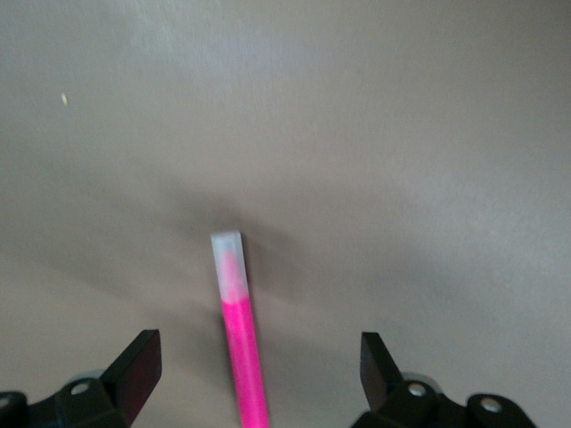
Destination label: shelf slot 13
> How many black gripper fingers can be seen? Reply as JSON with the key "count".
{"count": 2}
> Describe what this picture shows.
A bright pink pen-like stick with a pale, translucent end lies on a plain greyish surface, with two black gripper fingers at the bottom edge.
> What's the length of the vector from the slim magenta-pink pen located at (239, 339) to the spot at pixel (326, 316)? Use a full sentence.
The slim magenta-pink pen located at (239, 339) and the spot at pixel (326, 316) are 50 mm apart.
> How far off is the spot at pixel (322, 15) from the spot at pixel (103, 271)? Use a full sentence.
The 3D distance between the spot at pixel (103, 271) and the spot at pixel (322, 15) comes to 171 mm.
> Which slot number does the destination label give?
The label gives slot 13.
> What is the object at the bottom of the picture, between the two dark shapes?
A bright pink pen or marker
